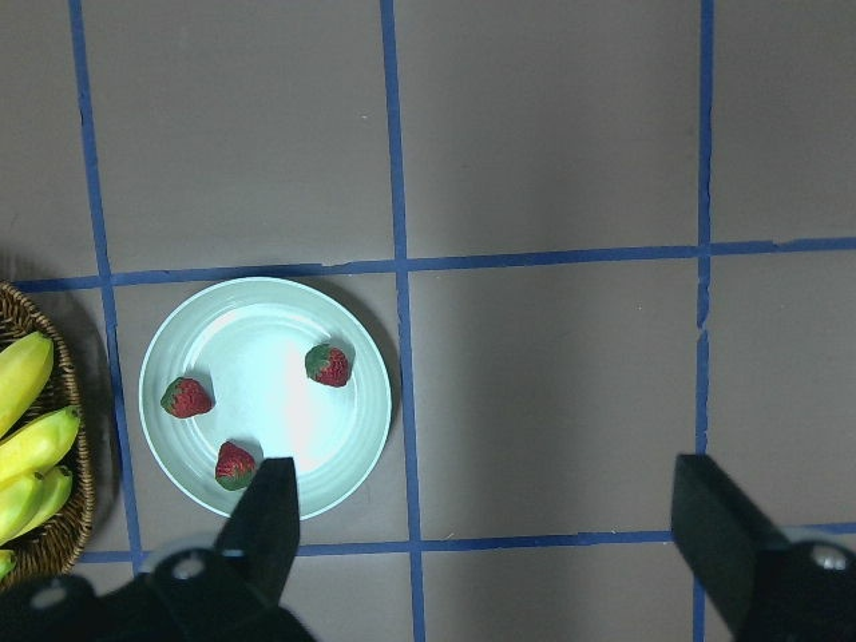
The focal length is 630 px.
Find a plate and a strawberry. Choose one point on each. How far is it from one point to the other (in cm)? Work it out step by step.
Plate: pixel (242, 335), depth ≈ 50.2 cm
Strawberry: pixel (328, 367), depth ≈ 47.8 cm
Gap across the image ≈ 7.7 cm
Depth gap = 50.2 − 47.8 = 2.4 cm
Total distance = √(gap across the image² + depth gap²) = √(7.7² + 2.4²) = 8.1 cm
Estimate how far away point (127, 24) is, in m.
0.48
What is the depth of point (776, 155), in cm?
48.4
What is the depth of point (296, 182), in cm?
49.2
